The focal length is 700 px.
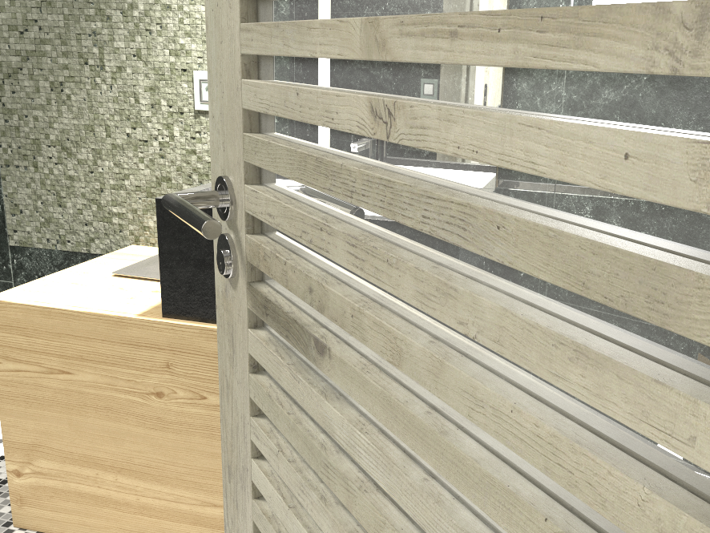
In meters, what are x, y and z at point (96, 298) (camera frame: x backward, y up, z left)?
(-2.10, -0.09, 0.72)

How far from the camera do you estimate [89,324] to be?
2012 mm

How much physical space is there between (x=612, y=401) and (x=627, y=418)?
1cm

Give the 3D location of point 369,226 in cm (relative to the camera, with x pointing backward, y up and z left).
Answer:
(-68, 4, -1)

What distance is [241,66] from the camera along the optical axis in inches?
34.9

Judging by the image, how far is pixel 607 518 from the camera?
41 centimetres

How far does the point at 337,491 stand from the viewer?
0.77m

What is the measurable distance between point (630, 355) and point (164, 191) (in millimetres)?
2353

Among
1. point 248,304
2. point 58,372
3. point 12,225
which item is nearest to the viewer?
point 248,304

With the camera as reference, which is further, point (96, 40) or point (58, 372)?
point (96, 40)

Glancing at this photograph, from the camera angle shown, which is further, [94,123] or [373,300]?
[94,123]

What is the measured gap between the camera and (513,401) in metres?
0.48

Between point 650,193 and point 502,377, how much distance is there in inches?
8.4

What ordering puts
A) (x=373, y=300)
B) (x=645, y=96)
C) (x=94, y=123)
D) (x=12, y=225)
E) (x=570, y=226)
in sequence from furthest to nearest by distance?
(x=12, y=225) → (x=94, y=123) → (x=373, y=300) → (x=570, y=226) → (x=645, y=96)

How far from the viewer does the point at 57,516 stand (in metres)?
2.24

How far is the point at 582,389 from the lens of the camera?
16.4 inches

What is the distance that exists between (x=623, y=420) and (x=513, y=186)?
7.0 inches

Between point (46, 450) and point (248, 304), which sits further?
point (46, 450)

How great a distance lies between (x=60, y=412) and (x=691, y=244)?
2.07m

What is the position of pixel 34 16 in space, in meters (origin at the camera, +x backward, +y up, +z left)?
(-2.57, 0.86, 1.09)

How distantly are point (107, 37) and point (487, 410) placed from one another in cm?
236

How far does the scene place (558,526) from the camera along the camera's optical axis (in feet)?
1.49

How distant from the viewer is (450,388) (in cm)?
55
